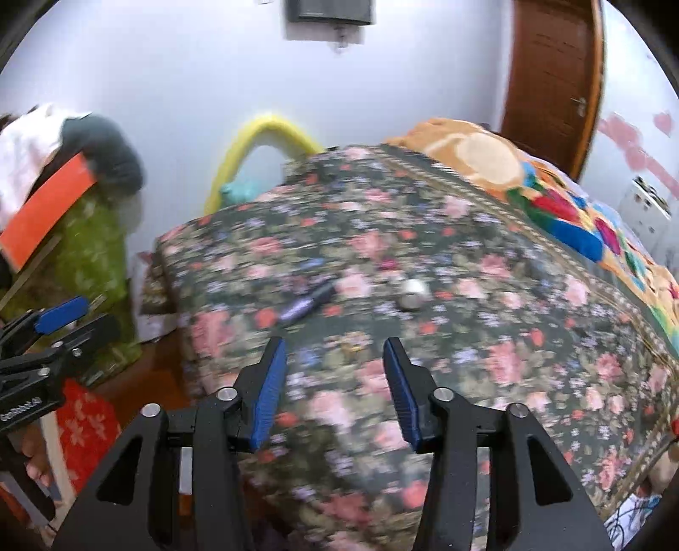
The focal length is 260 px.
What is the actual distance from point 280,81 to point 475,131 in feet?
2.587

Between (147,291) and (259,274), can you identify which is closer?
(259,274)

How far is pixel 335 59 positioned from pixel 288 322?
3.955 feet

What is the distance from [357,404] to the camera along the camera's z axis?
250 millimetres

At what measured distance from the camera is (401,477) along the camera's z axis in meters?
0.191

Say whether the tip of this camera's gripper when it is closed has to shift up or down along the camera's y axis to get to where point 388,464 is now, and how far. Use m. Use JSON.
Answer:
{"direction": "down", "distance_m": 0.143}

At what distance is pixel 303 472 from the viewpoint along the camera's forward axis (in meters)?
0.228

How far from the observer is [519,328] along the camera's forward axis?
290 millimetres

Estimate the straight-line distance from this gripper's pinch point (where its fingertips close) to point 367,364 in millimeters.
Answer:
171

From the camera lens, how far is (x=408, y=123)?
54.47 inches

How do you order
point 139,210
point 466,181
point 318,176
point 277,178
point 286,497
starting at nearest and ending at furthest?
point 286,497 < point 466,181 < point 318,176 < point 139,210 < point 277,178

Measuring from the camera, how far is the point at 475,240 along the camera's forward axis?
0.395 metres

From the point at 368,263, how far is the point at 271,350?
0.975 feet

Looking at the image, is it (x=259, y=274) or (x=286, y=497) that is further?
(x=259, y=274)

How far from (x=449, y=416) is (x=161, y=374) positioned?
0.961 meters

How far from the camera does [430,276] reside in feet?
1.216

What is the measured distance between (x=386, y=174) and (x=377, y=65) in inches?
39.27

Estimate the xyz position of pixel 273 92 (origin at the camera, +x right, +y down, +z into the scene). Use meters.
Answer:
(-0.239, -0.774, 0.858)

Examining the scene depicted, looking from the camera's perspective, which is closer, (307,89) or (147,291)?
(147,291)

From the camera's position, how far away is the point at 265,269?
34.6 centimetres

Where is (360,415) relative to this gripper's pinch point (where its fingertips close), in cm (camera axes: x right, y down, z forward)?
(2.9, 10.2, 11.2)

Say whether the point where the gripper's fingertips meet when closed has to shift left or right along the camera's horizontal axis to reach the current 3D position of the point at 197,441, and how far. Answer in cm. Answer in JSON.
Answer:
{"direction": "left", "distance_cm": 3.7}

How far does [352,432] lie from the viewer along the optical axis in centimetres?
22.8

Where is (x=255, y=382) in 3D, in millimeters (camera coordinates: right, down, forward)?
(-26, 36, 84)

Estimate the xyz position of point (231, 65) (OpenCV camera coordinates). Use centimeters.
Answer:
(-37.6, -81.0, 68.1)

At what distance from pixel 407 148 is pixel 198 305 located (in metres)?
0.581

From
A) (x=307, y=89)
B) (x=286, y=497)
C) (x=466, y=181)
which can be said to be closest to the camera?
(x=286, y=497)
